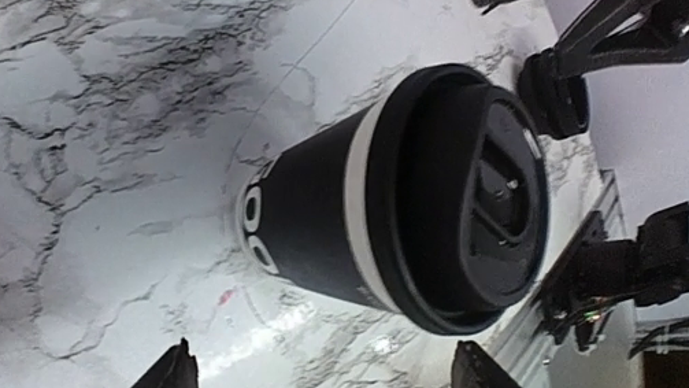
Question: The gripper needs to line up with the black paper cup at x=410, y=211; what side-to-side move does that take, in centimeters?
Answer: right 2.4cm

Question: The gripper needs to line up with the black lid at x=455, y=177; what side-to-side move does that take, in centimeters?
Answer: right 3.5cm

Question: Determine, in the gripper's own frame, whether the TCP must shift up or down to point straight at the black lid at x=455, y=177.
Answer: up

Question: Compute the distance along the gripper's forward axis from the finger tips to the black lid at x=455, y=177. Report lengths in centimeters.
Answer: 4.0cm

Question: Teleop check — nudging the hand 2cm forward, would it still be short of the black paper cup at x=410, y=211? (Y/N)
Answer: Y

